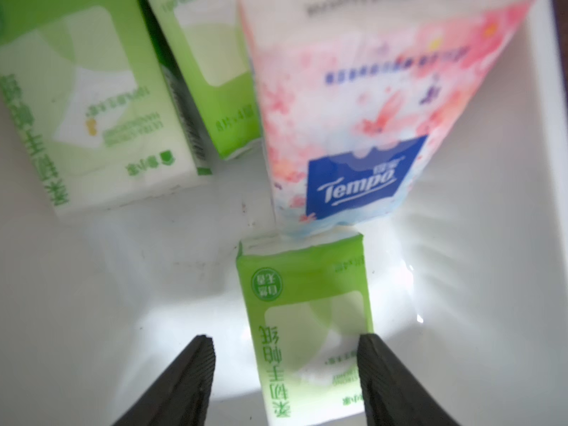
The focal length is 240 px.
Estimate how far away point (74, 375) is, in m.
0.087
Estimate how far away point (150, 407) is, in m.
0.060
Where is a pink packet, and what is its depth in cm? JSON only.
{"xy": [370, 73], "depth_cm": 4.6}
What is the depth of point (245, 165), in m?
0.111
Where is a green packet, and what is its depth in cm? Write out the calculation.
Pixel: (302, 280)
Opposite edges: (251, 334), (372, 321)
Span in the image = √((372 − 251)² + (334 − 321)²) = 122 px
Actual span ≈ 4.8 cm
Depth = focal length × actual span / span in the image = 240 × 4.8 / 122 = 9.4 cm
